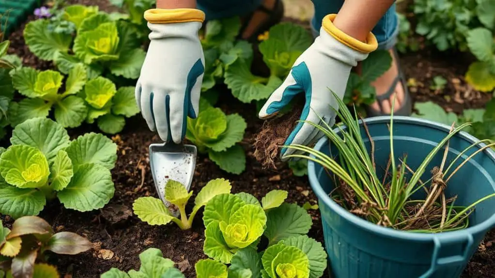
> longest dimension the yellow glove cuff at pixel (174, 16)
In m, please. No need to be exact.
0.1 m
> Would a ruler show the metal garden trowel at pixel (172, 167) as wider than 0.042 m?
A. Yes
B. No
A.
